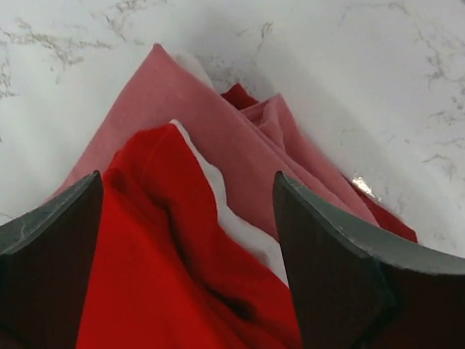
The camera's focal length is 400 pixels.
The straight-line distance between the gripper tips and the red cloth at 237,96 is 15.2 cm.
